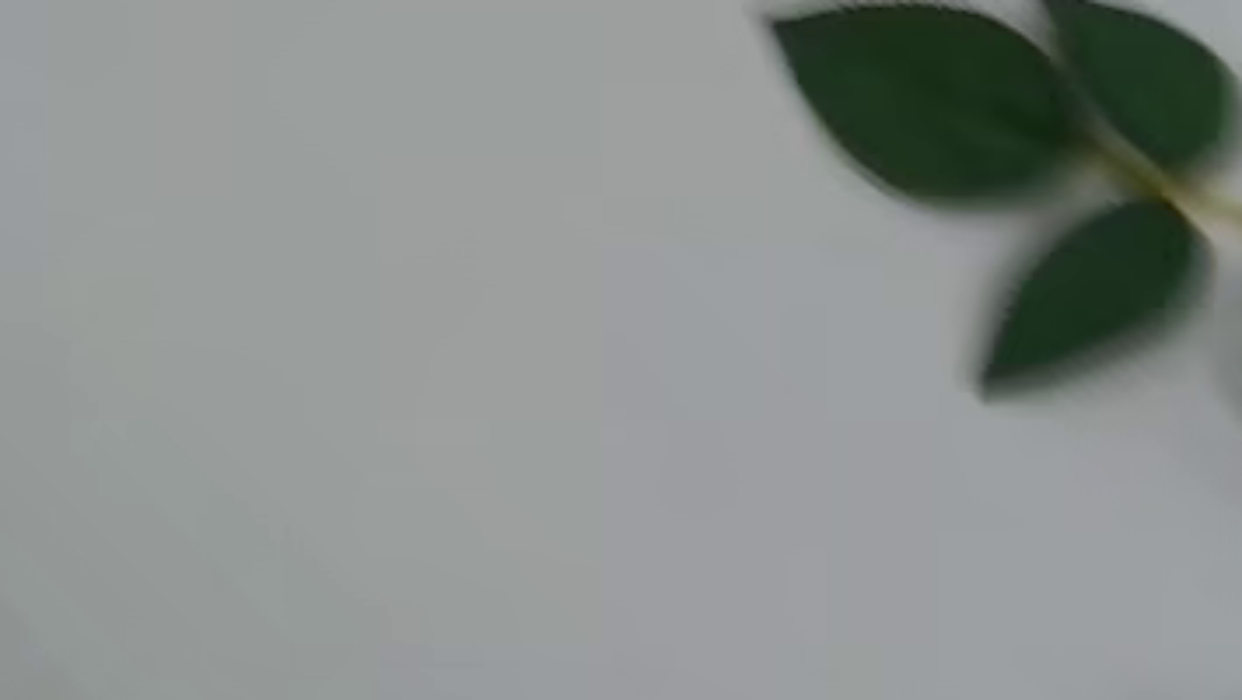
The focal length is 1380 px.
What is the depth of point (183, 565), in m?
0.314
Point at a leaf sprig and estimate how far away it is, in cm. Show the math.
Position in the image: (914, 96)
Edges: (1056, 375), (1110, 5)
Apparent size = sqrt((1110 - 1056)^2 + (375 - 5)^2) = 374 px
True size: about 8.5 cm
Depth = focal length * true size / apparent size = 1380 * 8.5 / 374 = 31.4 cm
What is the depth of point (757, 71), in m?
0.317
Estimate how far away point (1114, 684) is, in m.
0.296
